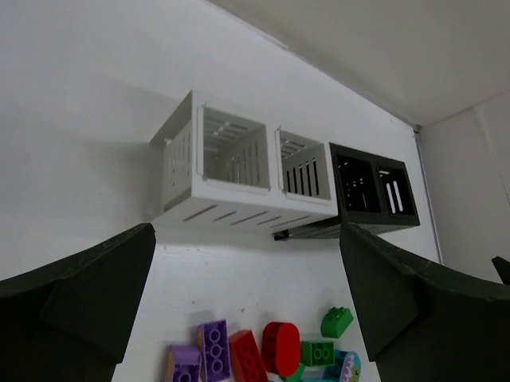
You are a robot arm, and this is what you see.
> In image coordinates, must the end white slotted bin near column 240, row 173 move up or down to reach the green plastic brick near column 339, row 318?
down
> The green plastic brick near column 339, row 318 is the target. Which way does the end white slotted bin near column 240, row 173 have to move in the image to reach it, right or left?
right
> The red lego near column 247, row 365 remains still. In the picture, must the end white slotted bin near column 240, row 173 travel down or up to get to it?
down
> Looking at the picture, would you say the red lego near column 247, row 365 is left or right of the green plastic brick near column 339, row 318?
left
